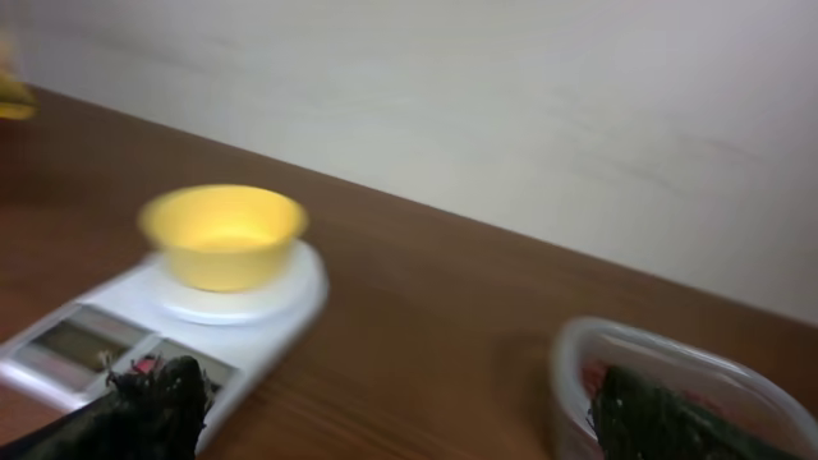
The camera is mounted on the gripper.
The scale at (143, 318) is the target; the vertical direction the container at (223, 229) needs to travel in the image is down.
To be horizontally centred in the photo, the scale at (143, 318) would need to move right.
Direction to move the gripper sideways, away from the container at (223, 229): right.
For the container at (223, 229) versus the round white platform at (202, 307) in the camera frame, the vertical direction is up.
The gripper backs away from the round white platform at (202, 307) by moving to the right.
